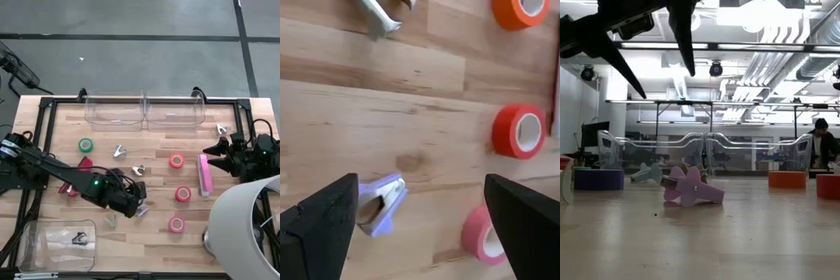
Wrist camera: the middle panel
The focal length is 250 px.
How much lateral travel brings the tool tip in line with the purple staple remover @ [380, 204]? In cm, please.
2.6 cm to the left, more or less.
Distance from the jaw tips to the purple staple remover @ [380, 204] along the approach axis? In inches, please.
Roughly 3.6 in ahead of the tips.
